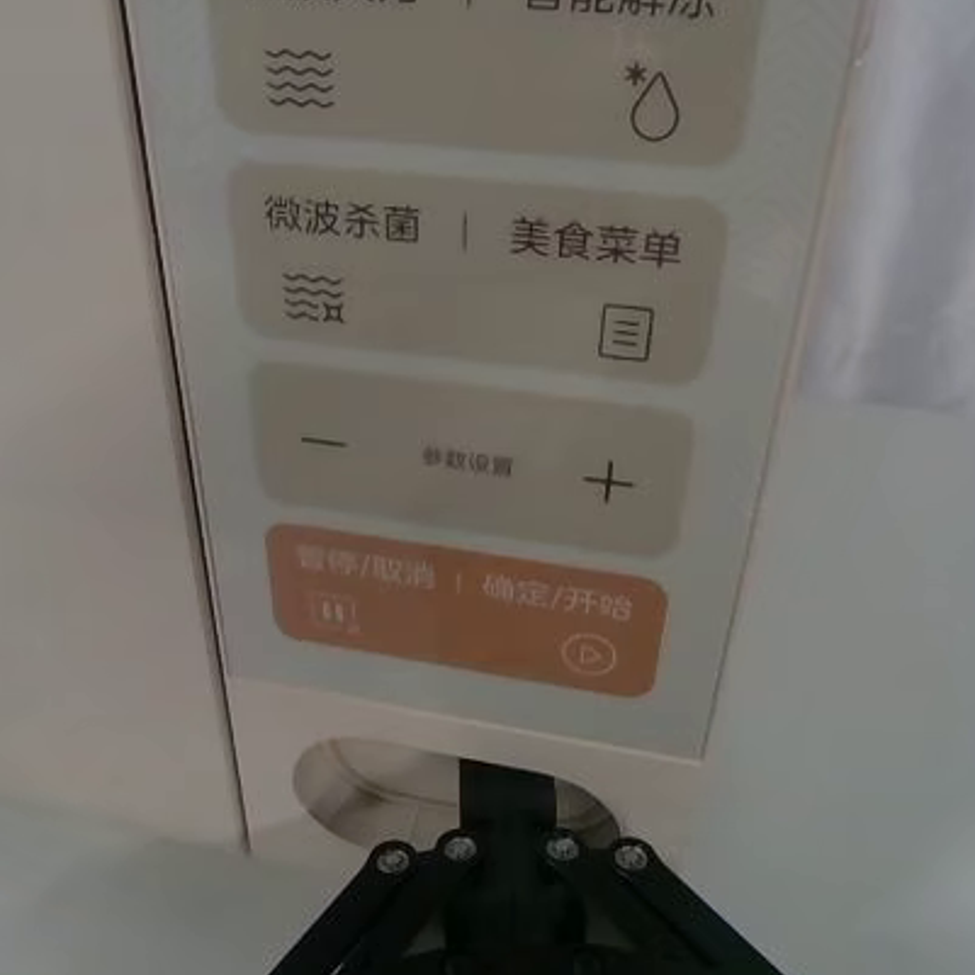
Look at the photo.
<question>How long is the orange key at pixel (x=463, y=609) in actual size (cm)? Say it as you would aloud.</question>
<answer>Six centimetres</answer>
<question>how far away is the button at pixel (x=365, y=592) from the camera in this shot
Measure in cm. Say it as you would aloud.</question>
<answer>Fourteen centimetres</answer>
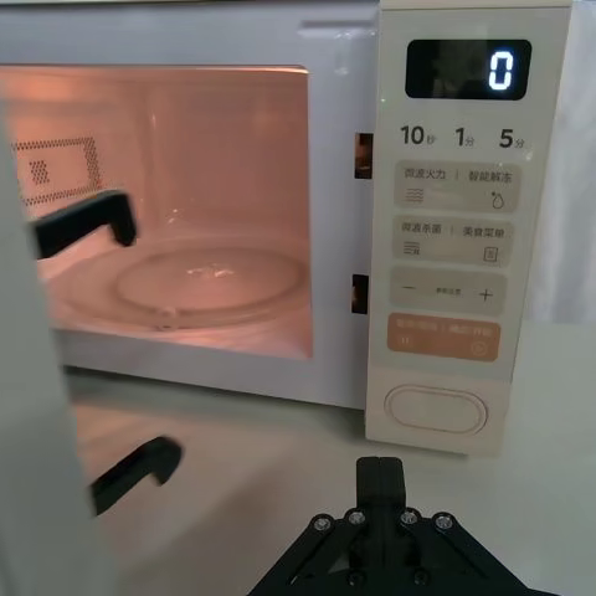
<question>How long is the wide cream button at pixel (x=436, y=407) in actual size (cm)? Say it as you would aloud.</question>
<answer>Six centimetres</answer>
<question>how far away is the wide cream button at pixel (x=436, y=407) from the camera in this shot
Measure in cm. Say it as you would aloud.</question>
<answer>Twenty-eight centimetres</answer>
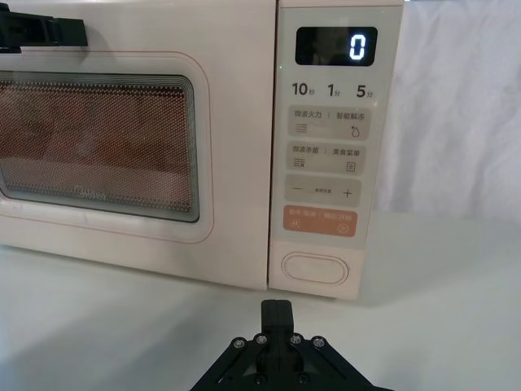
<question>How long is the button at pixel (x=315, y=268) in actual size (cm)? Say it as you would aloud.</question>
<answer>Six centimetres</answer>
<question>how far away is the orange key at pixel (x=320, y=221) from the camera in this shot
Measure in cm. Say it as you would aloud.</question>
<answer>Twenty-six centimetres</answer>
